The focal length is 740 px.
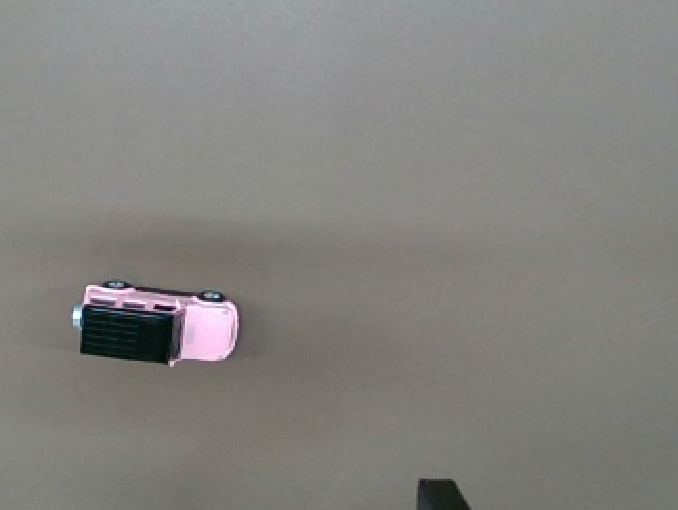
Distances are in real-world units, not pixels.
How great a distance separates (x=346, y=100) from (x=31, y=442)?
0.405 m

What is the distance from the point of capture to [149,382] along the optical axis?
2.082 ft

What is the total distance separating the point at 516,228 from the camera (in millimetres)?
631

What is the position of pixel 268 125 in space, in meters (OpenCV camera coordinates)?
(-0.057, -0.104, 0.587)

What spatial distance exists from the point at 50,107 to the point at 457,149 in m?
0.329

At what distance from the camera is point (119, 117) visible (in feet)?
1.882

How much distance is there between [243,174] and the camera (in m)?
0.596

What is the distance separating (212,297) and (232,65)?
0.617 ft

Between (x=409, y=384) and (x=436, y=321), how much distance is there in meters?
0.061

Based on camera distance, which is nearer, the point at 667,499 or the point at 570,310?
the point at 570,310

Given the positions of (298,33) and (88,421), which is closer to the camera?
(298,33)

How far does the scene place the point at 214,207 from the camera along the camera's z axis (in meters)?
0.601

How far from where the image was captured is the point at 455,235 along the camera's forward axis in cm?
62.7

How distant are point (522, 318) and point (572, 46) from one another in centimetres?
22.5

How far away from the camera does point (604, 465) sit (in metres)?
0.695

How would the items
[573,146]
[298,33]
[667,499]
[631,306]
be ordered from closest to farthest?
[298,33]
[573,146]
[631,306]
[667,499]

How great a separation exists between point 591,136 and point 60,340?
0.472 meters

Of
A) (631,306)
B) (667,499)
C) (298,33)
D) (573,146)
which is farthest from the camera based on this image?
(667,499)

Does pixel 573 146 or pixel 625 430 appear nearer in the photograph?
pixel 573 146

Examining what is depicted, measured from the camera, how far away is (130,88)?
0.569m

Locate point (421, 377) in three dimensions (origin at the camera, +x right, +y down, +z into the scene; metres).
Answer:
(0.069, 0.104, 0.657)

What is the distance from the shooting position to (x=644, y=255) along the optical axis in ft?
2.125

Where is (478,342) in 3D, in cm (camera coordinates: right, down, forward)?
(11.6, 7.4, 65.4)
